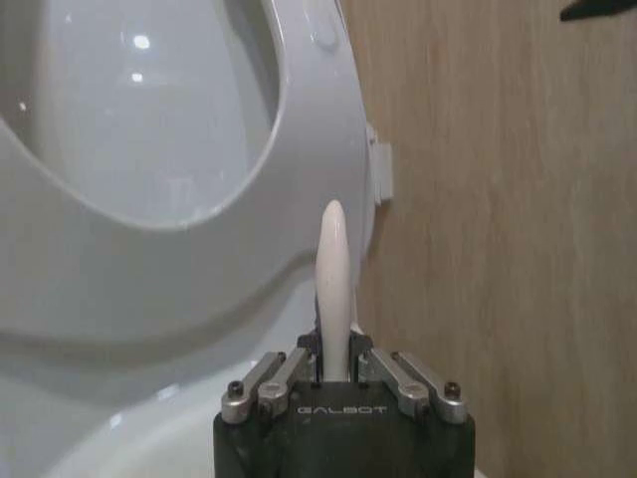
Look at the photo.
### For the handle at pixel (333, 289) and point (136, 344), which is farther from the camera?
Point (136, 344)

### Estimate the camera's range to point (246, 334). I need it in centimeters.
About 27.2 centimeters

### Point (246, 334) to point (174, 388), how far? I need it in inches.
About 2.4 inches

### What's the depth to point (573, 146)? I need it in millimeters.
About 433 millimeters

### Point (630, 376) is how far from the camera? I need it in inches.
About 15.9 inches

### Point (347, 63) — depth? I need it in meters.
About 0.310 meters

